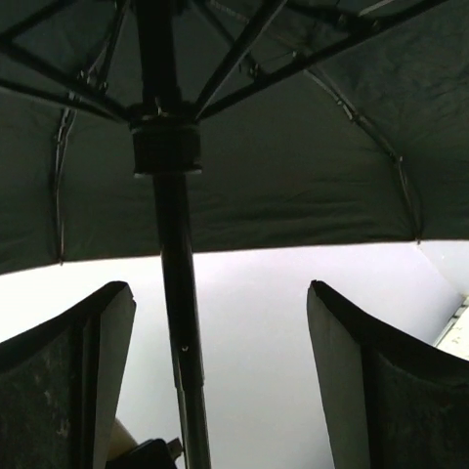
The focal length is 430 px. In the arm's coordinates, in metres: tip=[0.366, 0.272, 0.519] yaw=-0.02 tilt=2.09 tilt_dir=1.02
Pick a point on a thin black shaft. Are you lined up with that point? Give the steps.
Thin black shaft: pixel (384, 23)
Where the gripper would land if lowered straight down: (218, 290)
Gap right in the image ≈ 0.101 m
Gap up in the image ≈ 0.003 m
Image right, in the arm's axes = (cos(yaw), sin(yaw)) = (cos(-0.02), sin(-0.02)) = (1.000, -0.020)
Image up, in the arm's axes = (-sin(yaw), cos(yaw)) = (0.020, 1.000)
Move = gap right · image right + gap up · image up = 0.101 · (1.000, -0.020) + 0.003 · (0.020, 1.000) = (0.101, 0.001) m
New position = tip + move = (0.366, 0.272) + (0.101, 0.001) = (0.467, 0.273) m
Distance to move = √(0.101² + 0.001²) = 0.101 m
Lined up (within 0.02 m)? 0.101 ≥ 0.02, so no
